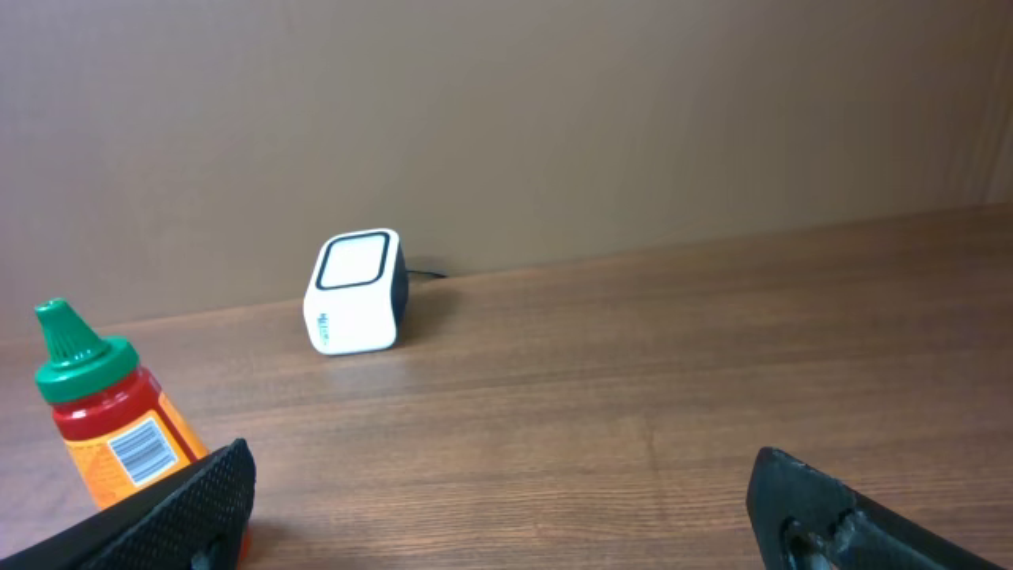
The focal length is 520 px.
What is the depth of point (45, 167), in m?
0.598
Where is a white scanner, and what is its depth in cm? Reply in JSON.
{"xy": [356, 293], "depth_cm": 49.9}
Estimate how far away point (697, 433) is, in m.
0.346
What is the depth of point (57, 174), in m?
0.603
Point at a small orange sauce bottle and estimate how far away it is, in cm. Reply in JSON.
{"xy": [110, 428], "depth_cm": 15.9}
